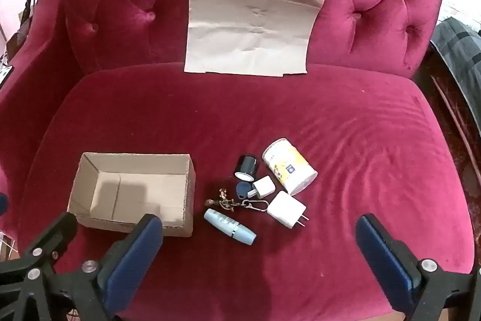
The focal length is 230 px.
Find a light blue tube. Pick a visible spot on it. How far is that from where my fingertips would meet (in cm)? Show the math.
Where the fingertips would meet: at (262, 212), depth: about 12.9 cm
Light blue tube: at (230, 225), depth: about 35.1 cm
Ahead = object depth - fingertip depth = 35.1 - 12.9 = 22.2 cm
Right of the fingertips: about -4.9 cm
Down from the fingertips: about 8.6 cm
Straight-line distance = sqrt(ahead^2 + right^2 + down^2) = sqrt(22.2^2 + (-4.9)^2 + 8.6^2) = 24.3 cm
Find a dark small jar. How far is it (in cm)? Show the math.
Pixel: (247, 167)
Edges: (243, 180), (251, 155)
Span in the image = sqrt((251 - 243)^2 + (180 - 155)^2) = 26 px
True span: about 4.7 cm
Depth = focal length * true span / span in the image = 230 * 4.7 / 26 = 41.6 cm
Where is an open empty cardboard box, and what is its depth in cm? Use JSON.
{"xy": [132, 192], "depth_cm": 38.1}
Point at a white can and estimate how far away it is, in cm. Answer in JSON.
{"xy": [290, 165], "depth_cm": 37.9}
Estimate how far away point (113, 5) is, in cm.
44.7
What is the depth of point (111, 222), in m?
0.289
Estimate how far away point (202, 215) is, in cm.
37.8
